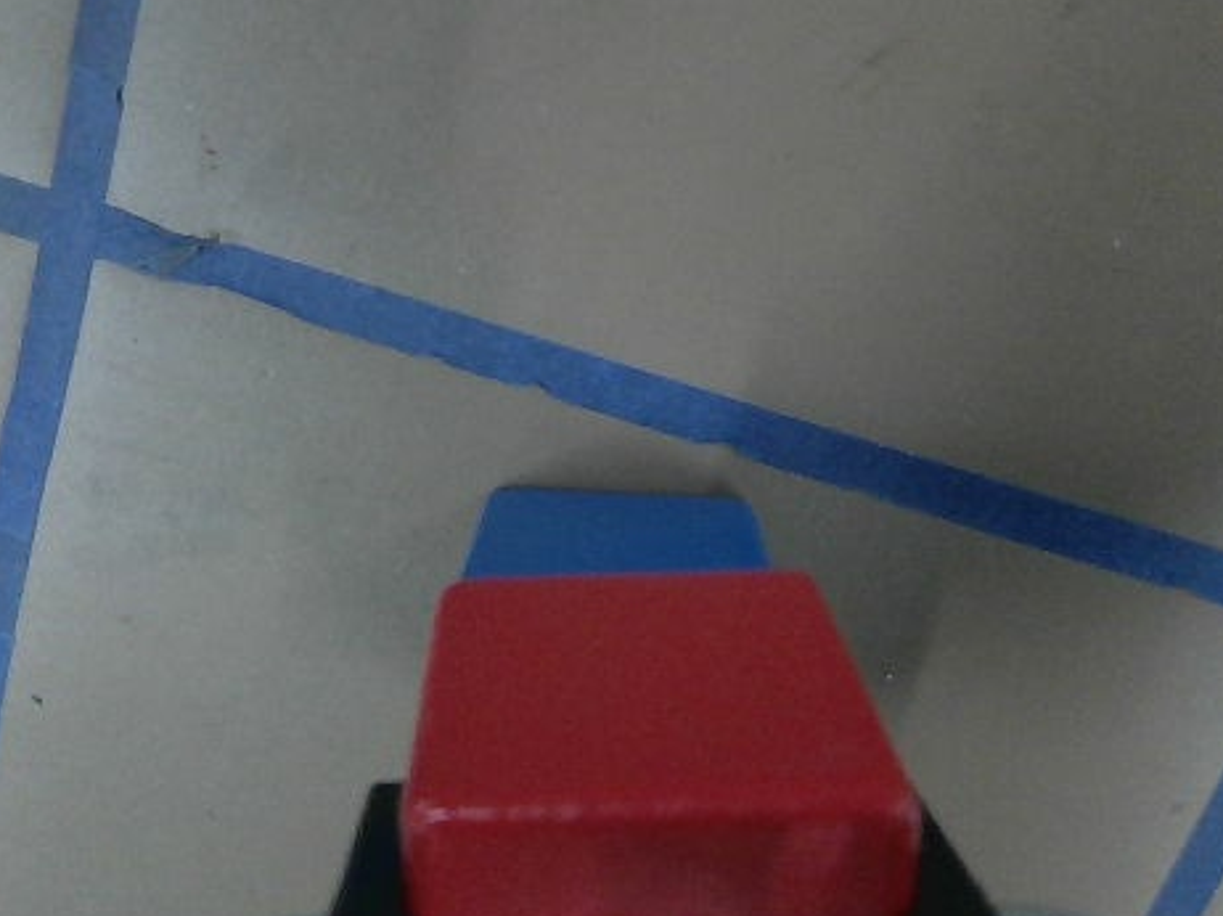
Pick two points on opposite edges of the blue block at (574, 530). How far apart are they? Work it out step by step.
Real span ≈ 4.8 cm
Endpoints: (476, 533), (757, 526)
Apparent span = √((757 − 476)² + (533 − 526)²) = 281 px
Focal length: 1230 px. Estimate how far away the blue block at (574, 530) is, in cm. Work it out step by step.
Distance = focal length × real span / apparent span = 1230 × 4.8 / 281 = 21.0 cm
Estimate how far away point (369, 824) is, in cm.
14.2
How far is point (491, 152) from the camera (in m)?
0.208
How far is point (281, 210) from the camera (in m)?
0.213
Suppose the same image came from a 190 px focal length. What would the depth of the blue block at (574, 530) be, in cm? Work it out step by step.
Distance = focal length × real span / apparent span = 190 × 4.8 / 281 = 3.2 cm
